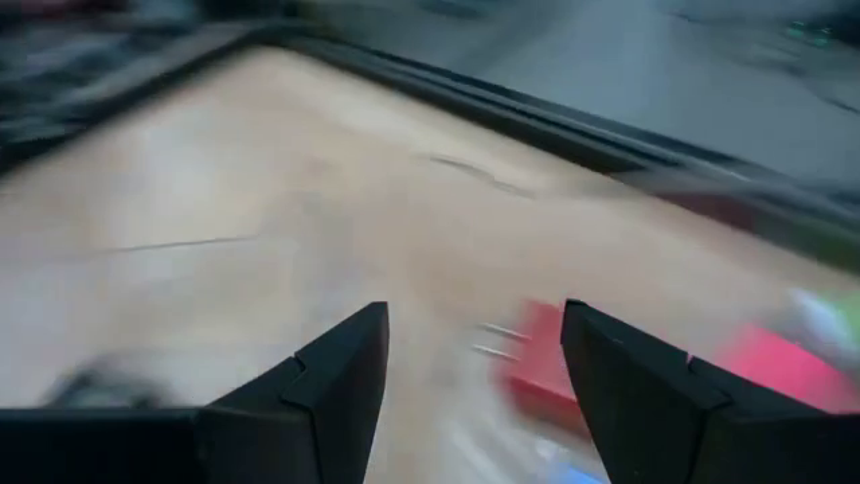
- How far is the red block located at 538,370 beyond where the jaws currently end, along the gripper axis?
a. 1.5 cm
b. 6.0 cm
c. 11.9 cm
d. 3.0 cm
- b.
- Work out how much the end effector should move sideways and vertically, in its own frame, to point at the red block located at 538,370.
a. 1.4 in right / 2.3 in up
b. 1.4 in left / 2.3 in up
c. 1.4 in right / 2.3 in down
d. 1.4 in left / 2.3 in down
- c.
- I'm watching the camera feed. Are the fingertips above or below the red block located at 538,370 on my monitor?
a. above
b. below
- a.
